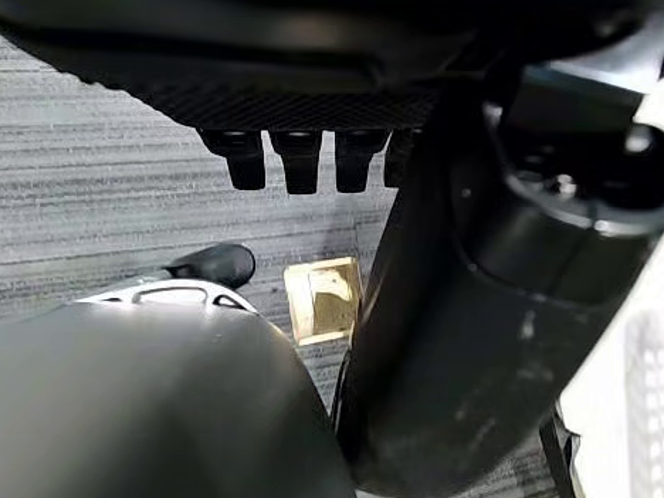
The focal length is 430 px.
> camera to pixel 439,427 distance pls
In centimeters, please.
Around 7.1 centimeters.
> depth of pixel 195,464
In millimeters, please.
Around 77 millimeters.
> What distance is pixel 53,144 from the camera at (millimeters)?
Around 564 millimeters.
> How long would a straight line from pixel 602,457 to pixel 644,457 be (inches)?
Around 1.4 inches.
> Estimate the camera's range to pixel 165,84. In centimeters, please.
Around 6.8 centimeters.
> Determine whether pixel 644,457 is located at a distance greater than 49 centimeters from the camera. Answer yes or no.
No.
